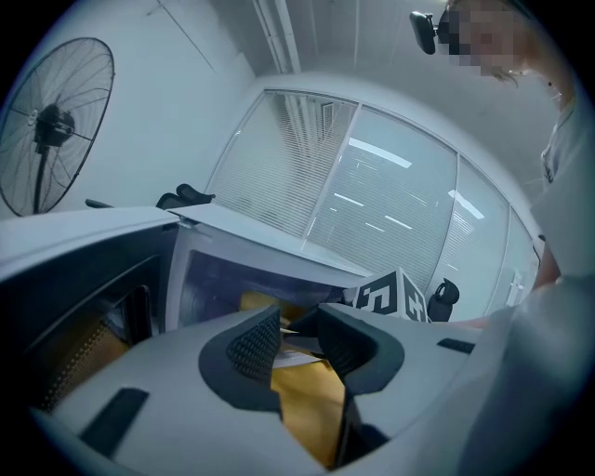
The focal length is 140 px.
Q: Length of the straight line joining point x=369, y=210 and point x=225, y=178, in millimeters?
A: 1279 mm
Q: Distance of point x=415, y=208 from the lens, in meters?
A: 0.877 m
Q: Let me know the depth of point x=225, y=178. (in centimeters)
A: 118.3 cm
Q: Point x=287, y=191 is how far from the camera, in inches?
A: 41.8 in
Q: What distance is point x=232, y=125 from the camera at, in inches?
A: 46.4 in
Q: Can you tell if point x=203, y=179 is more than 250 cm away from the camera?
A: no
